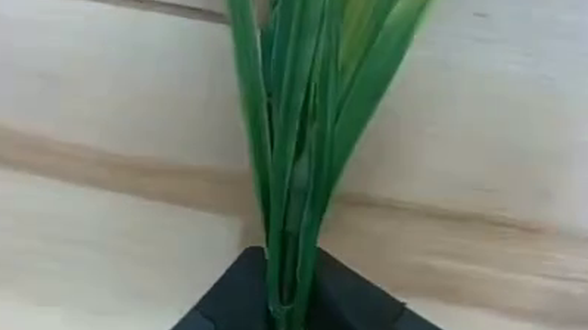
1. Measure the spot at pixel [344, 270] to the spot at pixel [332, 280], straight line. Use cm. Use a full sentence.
As the crow flies, the spot at pixel [344, 270] to the spot at pixel [332, 280] is 0.6 cm.
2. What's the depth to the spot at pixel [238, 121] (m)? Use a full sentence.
In this image, the depth of the spot at pixel [238, 121] is roughly 0.114 m.
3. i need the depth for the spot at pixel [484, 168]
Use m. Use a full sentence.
From the viewpoint of this photo, the spot at pixel [484, 168] is 0.115 m away.
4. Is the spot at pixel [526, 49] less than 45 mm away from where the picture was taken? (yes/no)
no
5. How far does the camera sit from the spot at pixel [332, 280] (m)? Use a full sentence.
Along the camera's viewing axis, the spot at pixel [332, 280] is 0.086 m out.
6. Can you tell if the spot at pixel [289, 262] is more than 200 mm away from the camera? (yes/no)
no
